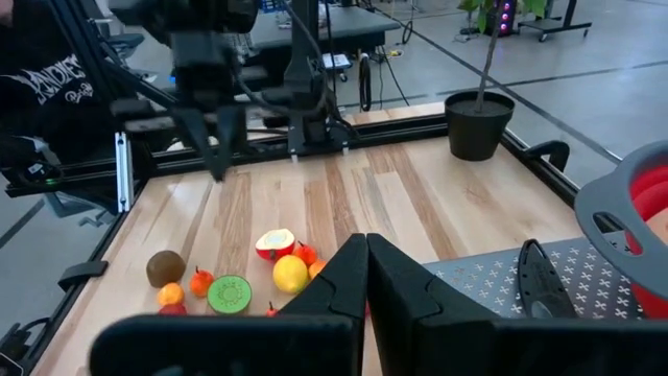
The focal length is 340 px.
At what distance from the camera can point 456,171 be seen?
619 mm

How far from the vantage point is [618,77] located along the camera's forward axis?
10.234 ft

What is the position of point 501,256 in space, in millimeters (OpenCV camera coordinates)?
(137, 54, 276)

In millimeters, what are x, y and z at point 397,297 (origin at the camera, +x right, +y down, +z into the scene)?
(13, 21, 67)

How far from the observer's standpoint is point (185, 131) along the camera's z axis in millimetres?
358

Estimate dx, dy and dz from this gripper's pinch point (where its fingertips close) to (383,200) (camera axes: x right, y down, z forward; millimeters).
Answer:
(73, -1, 464)

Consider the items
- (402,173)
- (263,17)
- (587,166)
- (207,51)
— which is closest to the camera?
(207,51)

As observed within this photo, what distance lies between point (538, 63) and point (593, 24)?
1914 mm

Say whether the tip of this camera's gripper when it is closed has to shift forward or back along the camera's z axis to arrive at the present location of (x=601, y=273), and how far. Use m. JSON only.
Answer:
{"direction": "forward", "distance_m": 0.146}

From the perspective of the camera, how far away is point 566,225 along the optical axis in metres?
0.486

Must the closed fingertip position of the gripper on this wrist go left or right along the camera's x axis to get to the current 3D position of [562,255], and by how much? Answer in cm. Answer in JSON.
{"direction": "right", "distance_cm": 17.3}

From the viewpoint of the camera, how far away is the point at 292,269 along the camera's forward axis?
0.418 meters

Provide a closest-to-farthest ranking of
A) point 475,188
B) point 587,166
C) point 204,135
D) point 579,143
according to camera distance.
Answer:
point 204,135, point 475,188, point 587,166, point 579,143

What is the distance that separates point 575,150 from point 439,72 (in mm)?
1853

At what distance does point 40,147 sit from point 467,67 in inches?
155.32

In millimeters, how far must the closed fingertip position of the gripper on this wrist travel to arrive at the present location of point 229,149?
281

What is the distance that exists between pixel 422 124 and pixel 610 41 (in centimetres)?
480.3

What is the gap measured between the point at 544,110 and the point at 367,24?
2313 mm

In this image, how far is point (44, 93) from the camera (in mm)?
973

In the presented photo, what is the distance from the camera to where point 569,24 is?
433.4cm

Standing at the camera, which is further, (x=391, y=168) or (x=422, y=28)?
(x=422, y=28)

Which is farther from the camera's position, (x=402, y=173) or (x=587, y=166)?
(x=587, y=166)

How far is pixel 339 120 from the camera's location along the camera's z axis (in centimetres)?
72.8

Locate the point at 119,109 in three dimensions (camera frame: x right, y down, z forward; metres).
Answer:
(-0.213, -0.080, 0.332)

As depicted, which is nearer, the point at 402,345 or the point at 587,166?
the point at 402,345

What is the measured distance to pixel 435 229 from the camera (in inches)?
19.87

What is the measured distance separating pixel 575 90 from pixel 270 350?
3.782 meters
